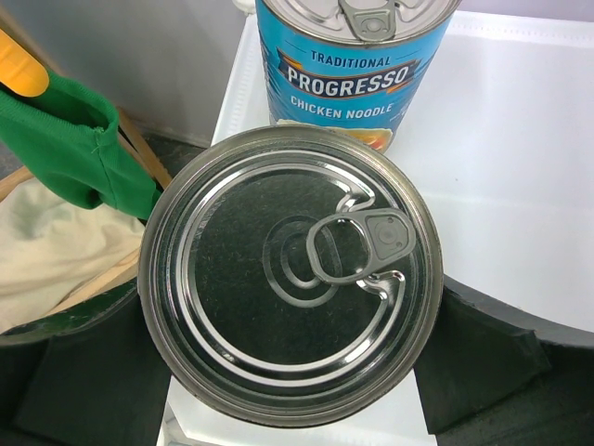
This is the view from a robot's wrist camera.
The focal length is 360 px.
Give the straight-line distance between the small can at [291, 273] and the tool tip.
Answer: 5.5 centimetres
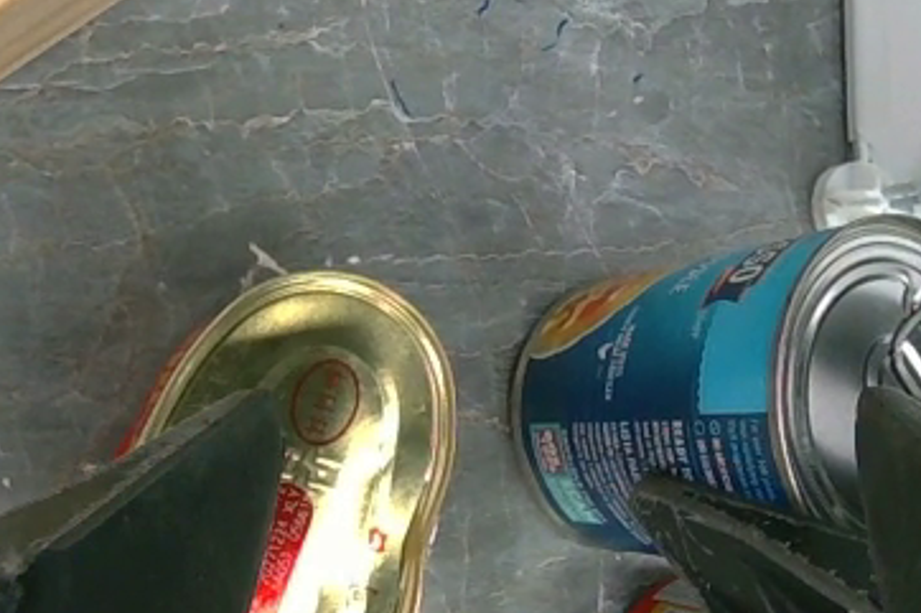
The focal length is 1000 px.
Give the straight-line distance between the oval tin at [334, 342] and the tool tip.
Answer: 9.4 centimetres
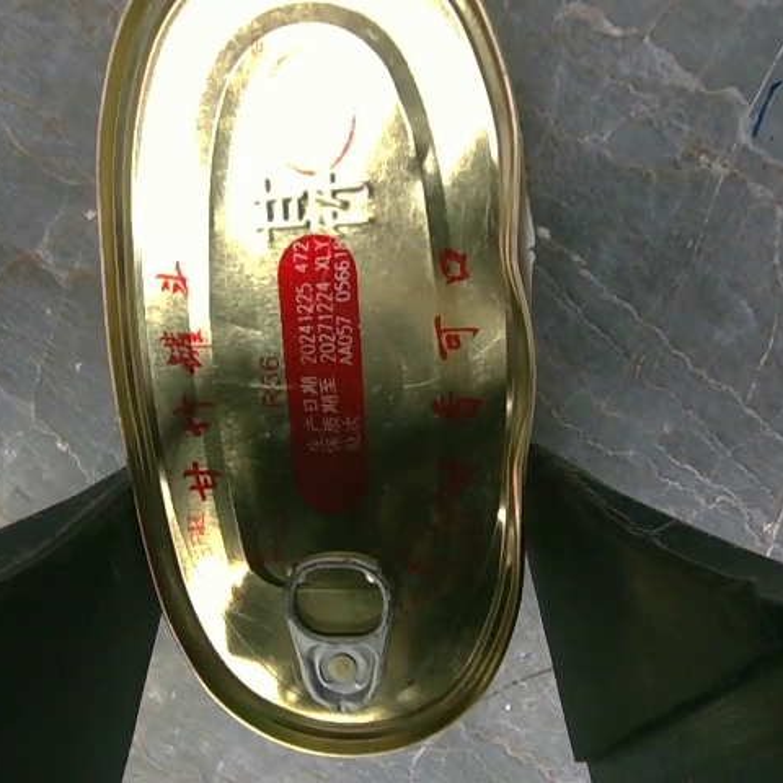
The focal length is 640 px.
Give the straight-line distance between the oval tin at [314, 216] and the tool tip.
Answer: 6.4 centimetres
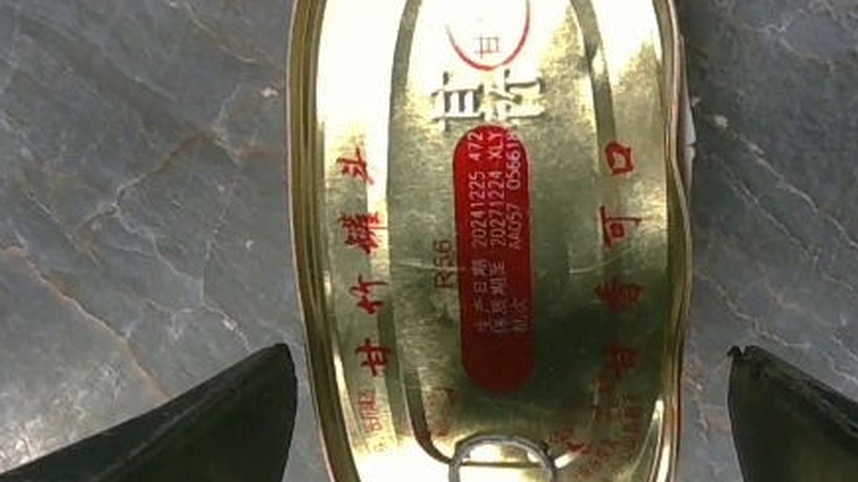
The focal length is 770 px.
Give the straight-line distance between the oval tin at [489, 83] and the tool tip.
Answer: 5.4 centimetres
